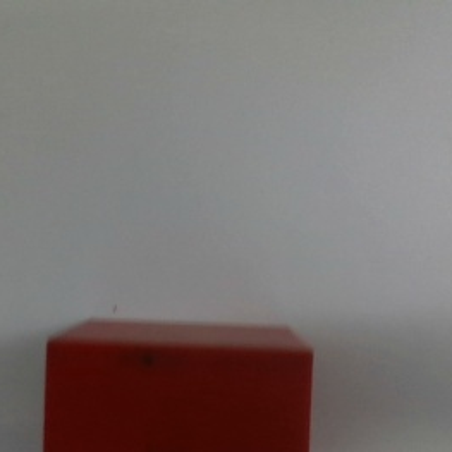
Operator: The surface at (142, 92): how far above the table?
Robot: roughly 0.000 metres
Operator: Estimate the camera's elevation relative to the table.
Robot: roughly 0.198 metres
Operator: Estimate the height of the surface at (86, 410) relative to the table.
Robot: roughly 0.048 metres
